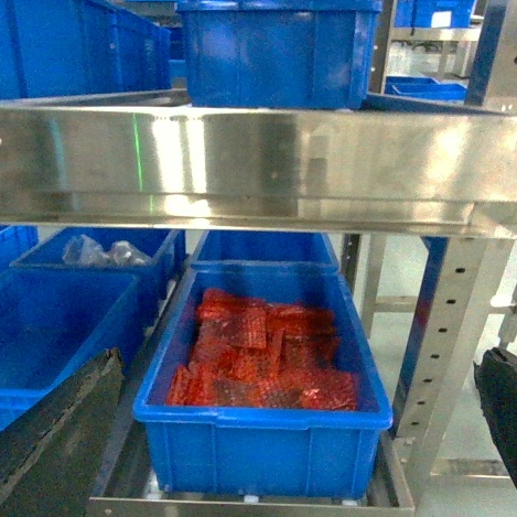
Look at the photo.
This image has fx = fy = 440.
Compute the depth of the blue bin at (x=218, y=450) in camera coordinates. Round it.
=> 0.62 m
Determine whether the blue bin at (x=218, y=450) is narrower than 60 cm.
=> yes
